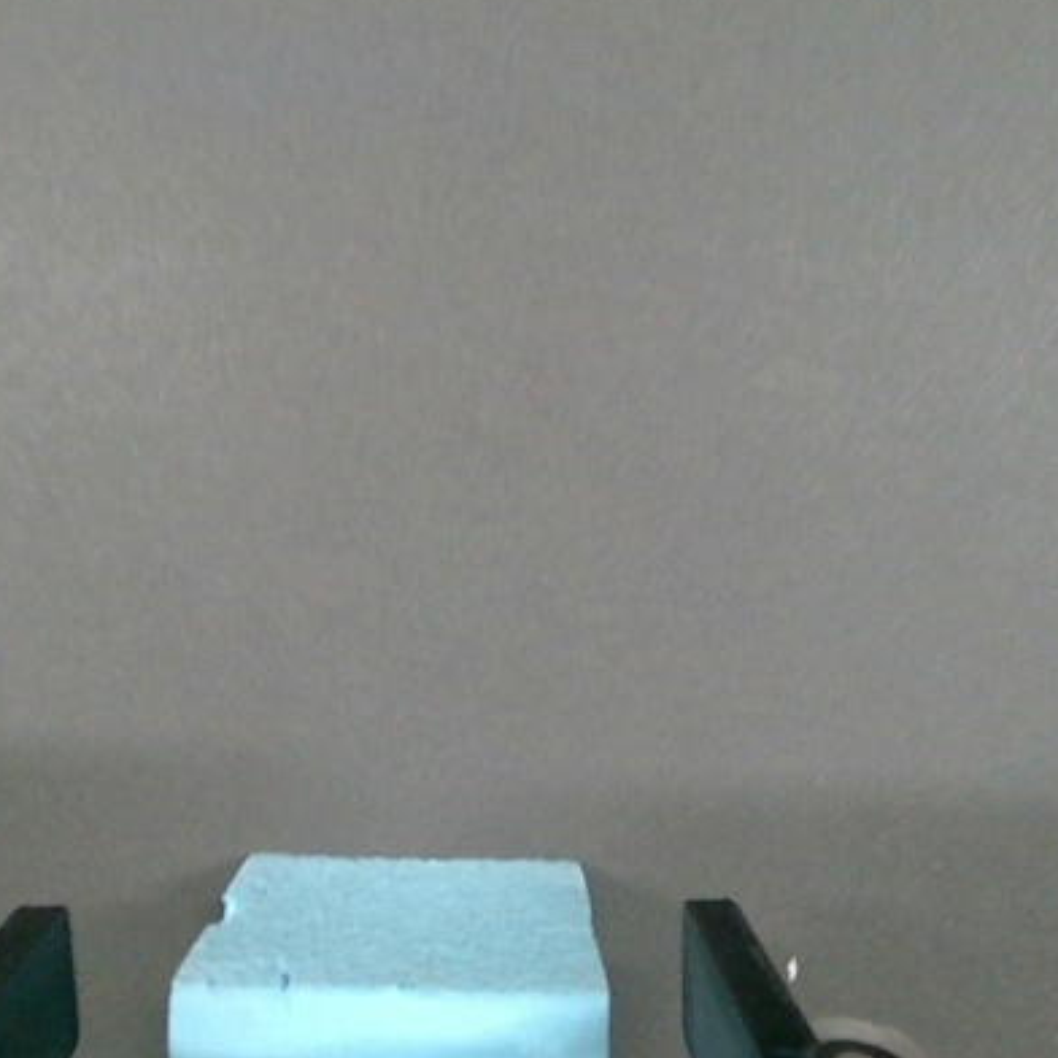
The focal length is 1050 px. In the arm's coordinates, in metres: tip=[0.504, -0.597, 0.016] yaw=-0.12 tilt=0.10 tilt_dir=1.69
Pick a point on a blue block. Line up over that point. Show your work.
Blue block: pixel (387, 1051)
Spot straight below the gripper: (382, 971)
Error right in the picture ~ 0.002 m
Error up in the picture ~ -0.003 m
Picture right, in the arm's axes = (cos(yaw), sin(yaw)) = (cos(-0.12), sin(-0.12)) = (0.993, -0.120)
Picture up, in the arm's axes = (-sin(yaw), cos(yaw)) = (0.120, 0.993)
Move = error right * picture right + error up * picture up = 0.002 * (0.993, -0.120) + (-0.003) * (0.120, 0.993) = (0.002, -0.003) m
Goal = tip + move = (0.504, -0.597) + (0.002, -0.003) = (0.506, -0.600) m
Distance to move = sqrt(0.002**2 + (-0.003)**2) = 0.004 m
Lined up to begin with (within 0.02 m)? 0.004 < 0.02, so yes
